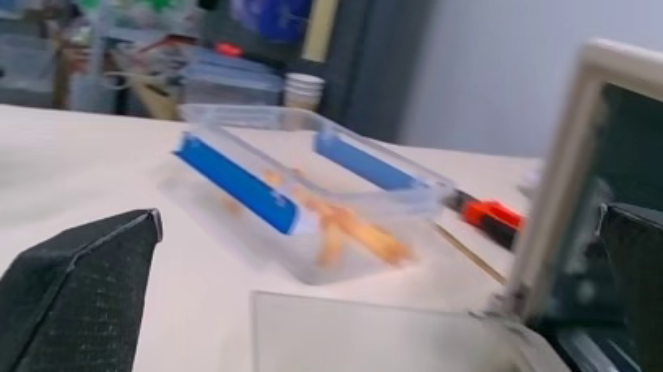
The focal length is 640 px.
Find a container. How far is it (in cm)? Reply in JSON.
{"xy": [311, 194], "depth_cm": 40.9}
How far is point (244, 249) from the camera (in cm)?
46.2
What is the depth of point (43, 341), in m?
0.064
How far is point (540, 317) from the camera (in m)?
0.359
